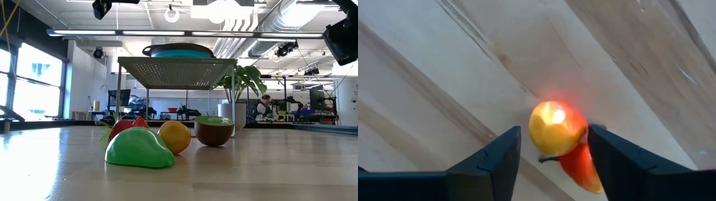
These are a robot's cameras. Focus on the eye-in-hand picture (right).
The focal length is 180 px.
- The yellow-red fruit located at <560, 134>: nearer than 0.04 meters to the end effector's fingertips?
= Yes.
